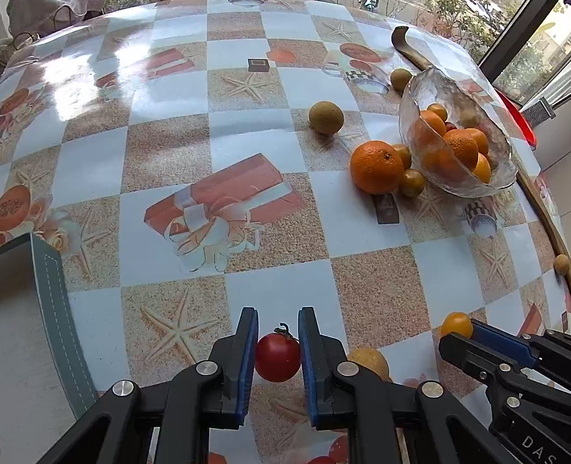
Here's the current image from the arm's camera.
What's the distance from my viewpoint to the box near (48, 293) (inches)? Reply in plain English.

Roughly 4.3 inches.

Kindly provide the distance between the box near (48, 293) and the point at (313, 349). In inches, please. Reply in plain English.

~5.6 inches

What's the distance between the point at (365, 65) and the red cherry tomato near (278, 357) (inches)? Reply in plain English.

It comes to 11.9 inches.

